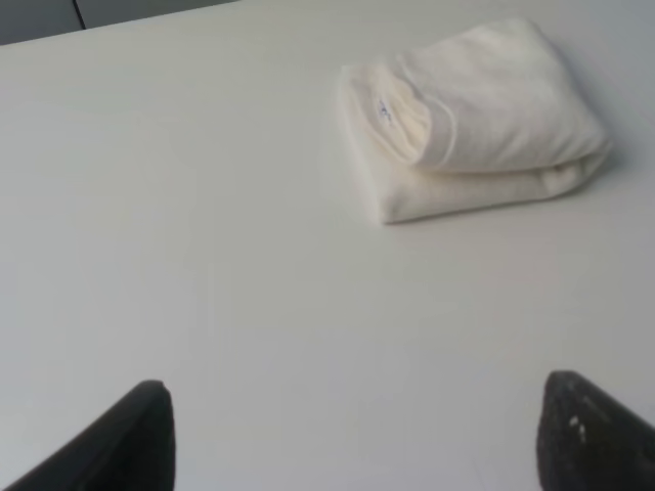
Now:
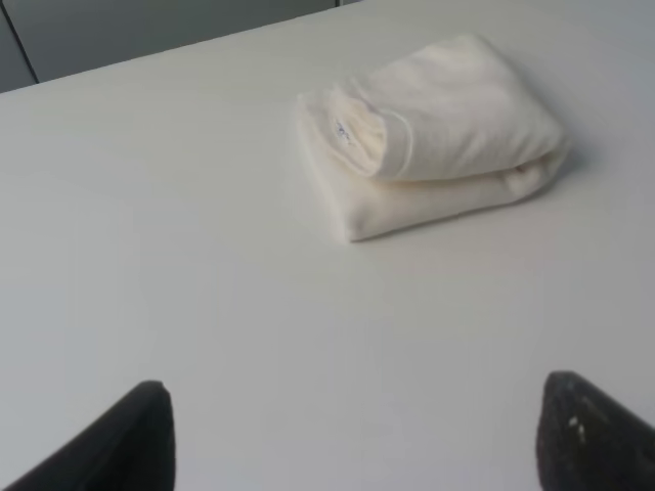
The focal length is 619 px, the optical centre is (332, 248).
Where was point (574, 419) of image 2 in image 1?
on the gripper
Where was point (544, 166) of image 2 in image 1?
[582, 166]
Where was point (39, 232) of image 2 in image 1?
[85, 188]
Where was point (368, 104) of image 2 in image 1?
[414, 88]
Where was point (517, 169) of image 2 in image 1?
[555, 167]
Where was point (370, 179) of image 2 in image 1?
[410, 167]
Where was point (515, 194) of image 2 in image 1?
[550, 191]
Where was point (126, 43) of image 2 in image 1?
out of view
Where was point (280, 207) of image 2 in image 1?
[318, 183]
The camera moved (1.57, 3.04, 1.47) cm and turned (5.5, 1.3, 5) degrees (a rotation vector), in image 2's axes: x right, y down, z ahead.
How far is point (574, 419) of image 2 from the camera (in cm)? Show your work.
Match in image 1: it moves with the camera, so can't triangulate
Estimated depth ≈ 10.6 cm
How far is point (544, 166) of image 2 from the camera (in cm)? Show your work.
Match in image 1: (582, 166)
Lens distortion: small
Corrected for the turn = (582, 166) rotated by (-5.5, -1.3, -5) degrees = (558, 206)
Shift in y = 206 − 166 = 40 px
Pixels from centre = 206 − 248 = -42 px
Depth = (focal length × move down − pixels from centre × move ahead) / shift = (619 × 3.04 − (-42) × 1.47) / 40 = (1881.76 − (-61.74)) / 40 = 1943.5 / 40 = 48.6 cm
